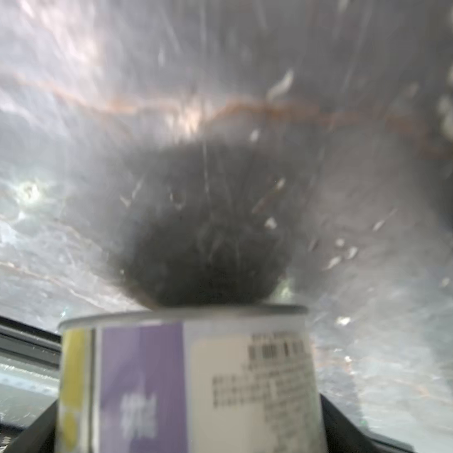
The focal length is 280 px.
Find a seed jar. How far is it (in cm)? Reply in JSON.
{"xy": [189, 388], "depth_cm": 5.7}
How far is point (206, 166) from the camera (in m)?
0.068
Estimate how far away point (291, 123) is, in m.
0.058
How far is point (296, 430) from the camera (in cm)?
6.4
